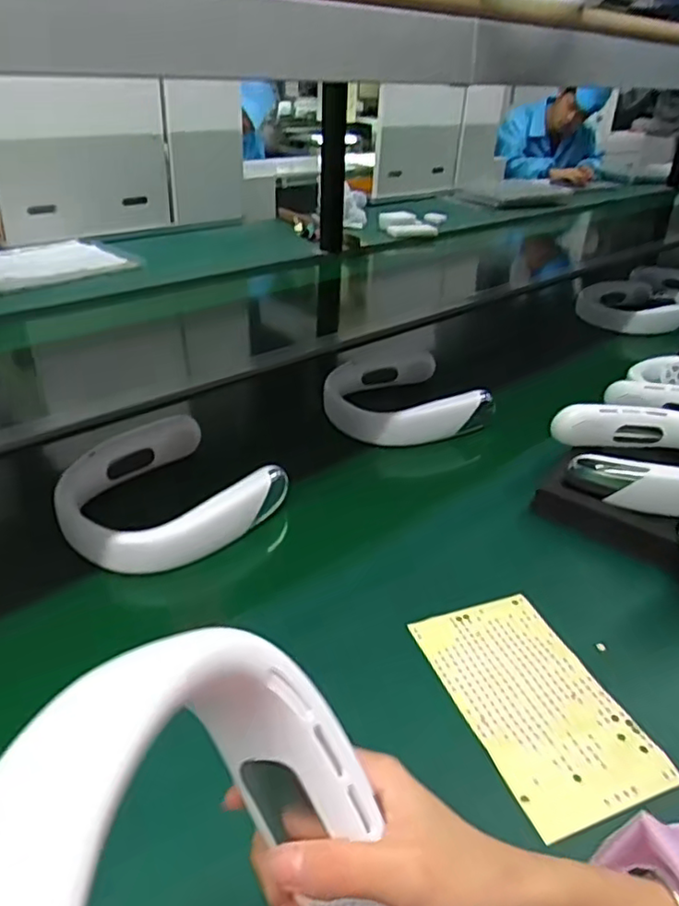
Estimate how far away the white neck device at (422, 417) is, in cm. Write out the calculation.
Opposite edges: (323, 411), (492, 398)
Physical span ~ 23.0 cm
Span in pixels = sqrt((492 - 323)**2 + (411 - 398)**2) = 169 px
Focal length ~ 640 px
Distance = focal length * physical span / span in pixels = 640 * 23.0 / 169 = 87.1 cm
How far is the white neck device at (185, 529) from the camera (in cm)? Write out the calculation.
Opposite edges: (87, 560), (278, 466)
Physical span ~ 21.9 cm
Span in pixels = sqrt((278 - 87)**2 + (560 - 466)**2) = 213 px
Distance = focal length * physical span / span in pixels = 640 * 21.9 / 213 = 65.8 cm
